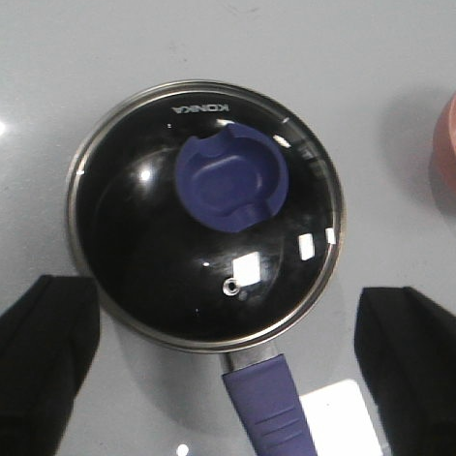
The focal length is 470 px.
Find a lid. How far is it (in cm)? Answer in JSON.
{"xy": [206, 199], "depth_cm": 24.3}
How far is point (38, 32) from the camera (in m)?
0.402
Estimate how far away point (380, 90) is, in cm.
46.5
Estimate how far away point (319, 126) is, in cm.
43.6
